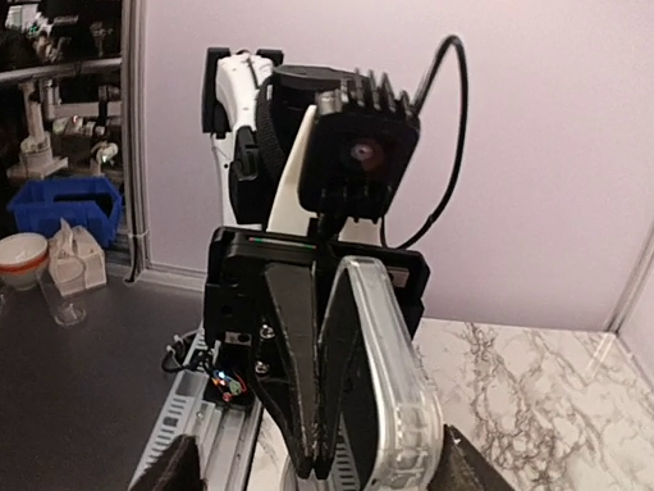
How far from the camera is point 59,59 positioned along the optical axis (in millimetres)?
694

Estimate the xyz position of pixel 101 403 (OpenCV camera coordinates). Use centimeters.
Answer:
(-30.4, 21.6, 52.0)

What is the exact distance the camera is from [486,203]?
2.463 ft

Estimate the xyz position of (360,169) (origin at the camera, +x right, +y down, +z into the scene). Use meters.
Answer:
(0.012, -0.026, 0.151)

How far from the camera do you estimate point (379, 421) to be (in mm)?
78

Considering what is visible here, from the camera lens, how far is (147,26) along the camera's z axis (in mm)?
628

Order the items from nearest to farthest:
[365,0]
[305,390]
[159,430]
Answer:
1. [305,390]
2. [159,430]
3. [365,0]

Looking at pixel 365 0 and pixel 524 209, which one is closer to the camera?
pixel 365 0

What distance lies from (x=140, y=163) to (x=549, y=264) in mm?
803

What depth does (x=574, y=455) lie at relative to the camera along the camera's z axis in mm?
526

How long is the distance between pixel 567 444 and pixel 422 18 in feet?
2.245

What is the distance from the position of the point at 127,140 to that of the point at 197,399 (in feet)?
1.488

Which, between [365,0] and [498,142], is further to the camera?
[498,142]

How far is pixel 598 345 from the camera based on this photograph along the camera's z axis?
76.8 centimetres

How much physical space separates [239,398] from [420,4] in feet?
2.089

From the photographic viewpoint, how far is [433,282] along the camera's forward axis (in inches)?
32.54

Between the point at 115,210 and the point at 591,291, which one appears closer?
the point at 591,291

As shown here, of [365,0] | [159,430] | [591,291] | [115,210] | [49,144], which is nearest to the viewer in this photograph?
[159,430]

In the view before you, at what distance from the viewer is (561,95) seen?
2.156ft

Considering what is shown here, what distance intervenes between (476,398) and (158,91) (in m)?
0.717

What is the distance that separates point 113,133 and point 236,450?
0.945 meters

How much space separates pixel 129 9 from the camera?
60.1 centimetres

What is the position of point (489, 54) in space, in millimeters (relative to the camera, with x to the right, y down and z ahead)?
(265, -306, 635)
